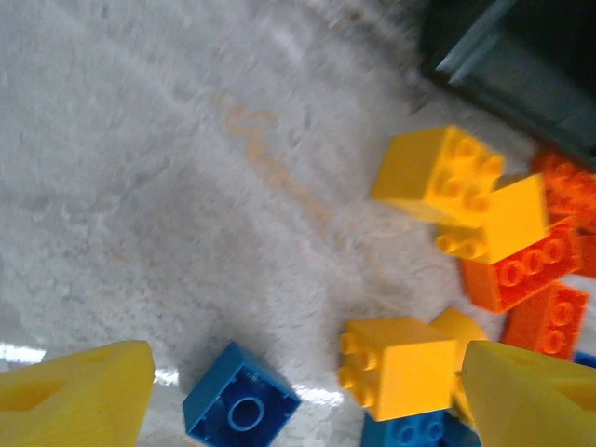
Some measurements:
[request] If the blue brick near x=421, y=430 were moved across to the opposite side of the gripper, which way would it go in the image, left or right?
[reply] left
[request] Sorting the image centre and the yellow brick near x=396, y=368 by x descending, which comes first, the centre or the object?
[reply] the object
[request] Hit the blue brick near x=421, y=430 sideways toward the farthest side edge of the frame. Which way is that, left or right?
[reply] left
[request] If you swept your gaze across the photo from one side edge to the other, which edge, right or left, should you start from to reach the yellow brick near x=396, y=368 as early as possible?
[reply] right
